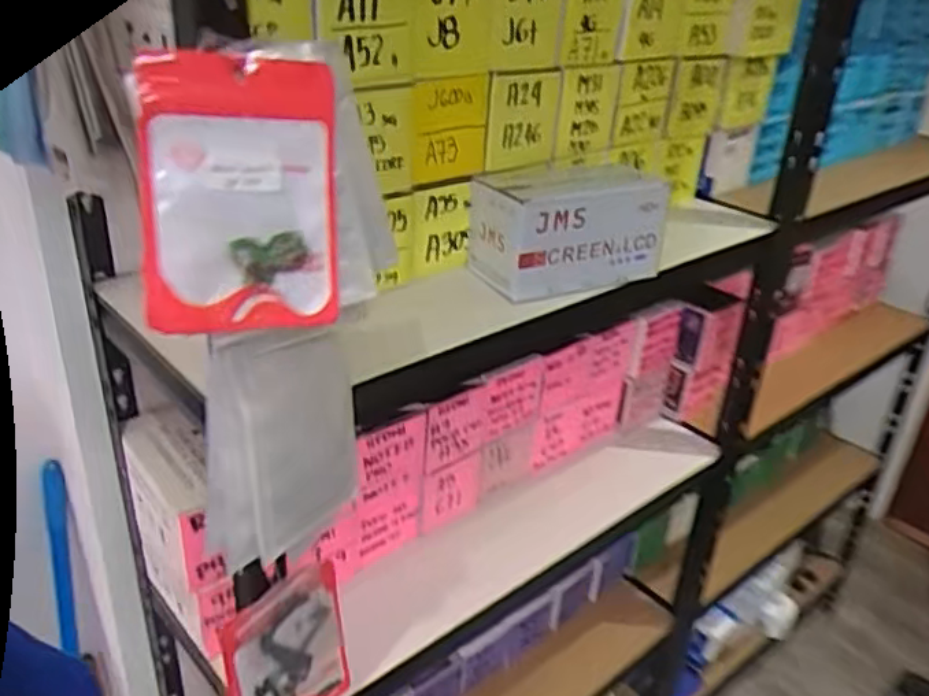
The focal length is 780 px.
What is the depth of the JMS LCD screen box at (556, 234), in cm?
79.5
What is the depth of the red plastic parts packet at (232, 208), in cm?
42.7
